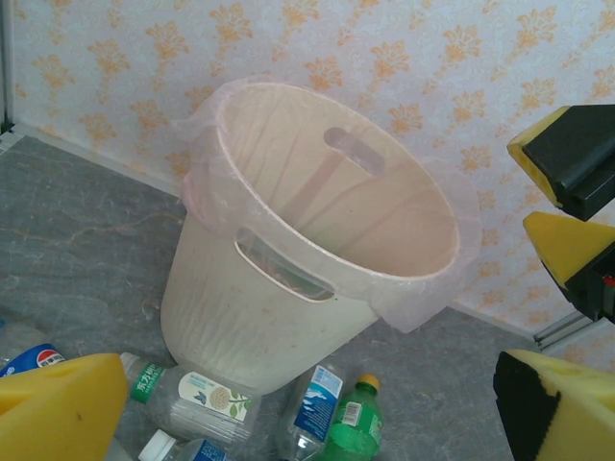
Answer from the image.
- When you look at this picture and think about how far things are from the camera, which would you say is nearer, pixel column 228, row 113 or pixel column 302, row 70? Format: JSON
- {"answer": "pixel column 228, row 113"}
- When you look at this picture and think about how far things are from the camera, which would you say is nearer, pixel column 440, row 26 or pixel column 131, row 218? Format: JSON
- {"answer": "pixel column 440, row 26"}
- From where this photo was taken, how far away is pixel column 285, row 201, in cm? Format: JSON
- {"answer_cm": 54.1}
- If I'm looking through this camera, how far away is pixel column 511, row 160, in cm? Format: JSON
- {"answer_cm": 61.6}
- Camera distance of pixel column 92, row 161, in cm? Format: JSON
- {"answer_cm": 61.6}
